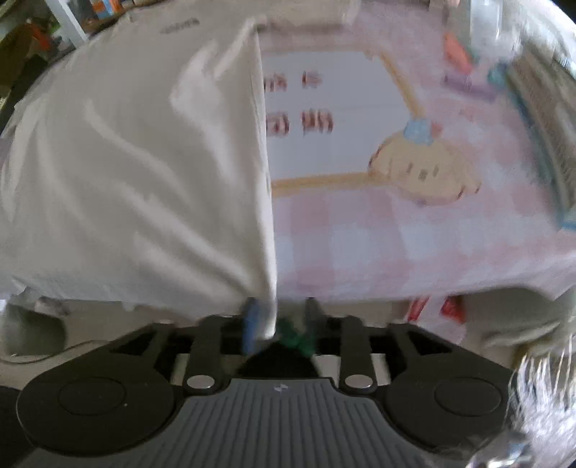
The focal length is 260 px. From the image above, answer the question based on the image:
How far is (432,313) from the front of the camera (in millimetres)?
736

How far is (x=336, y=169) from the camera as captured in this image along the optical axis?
0.683ft

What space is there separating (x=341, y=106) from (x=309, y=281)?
0.557ft

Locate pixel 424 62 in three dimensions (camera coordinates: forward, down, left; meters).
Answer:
(0.255, -0.232, -0.191)

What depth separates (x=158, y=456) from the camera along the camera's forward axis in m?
0.032

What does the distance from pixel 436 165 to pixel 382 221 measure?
0.268ft

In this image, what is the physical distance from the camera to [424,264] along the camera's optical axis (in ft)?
0.580

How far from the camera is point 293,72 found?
0.256 m

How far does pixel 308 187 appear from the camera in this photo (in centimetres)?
20.5

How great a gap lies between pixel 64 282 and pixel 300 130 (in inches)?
10.85

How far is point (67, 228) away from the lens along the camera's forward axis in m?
0.215

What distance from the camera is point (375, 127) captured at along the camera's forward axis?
0.721 ft

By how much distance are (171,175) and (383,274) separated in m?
0.188

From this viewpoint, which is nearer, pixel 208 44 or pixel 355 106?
pixel 355 106

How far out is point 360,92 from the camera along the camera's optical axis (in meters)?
0.237

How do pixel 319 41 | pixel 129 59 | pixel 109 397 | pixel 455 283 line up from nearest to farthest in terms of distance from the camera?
pixel 109 397
pixel 455 283
pixel 319 41
pixel 129 59

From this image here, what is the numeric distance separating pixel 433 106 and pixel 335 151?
0.447 feet

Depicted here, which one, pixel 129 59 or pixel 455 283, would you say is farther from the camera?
pixel 129 59

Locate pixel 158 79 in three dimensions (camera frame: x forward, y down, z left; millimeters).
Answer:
(278, -208, 155)

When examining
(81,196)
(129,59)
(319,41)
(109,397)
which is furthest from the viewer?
(129,59)

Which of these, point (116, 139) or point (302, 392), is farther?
point (116, 139)

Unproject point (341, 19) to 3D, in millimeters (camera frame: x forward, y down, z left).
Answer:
(303, -340, -98)

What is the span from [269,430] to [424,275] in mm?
172
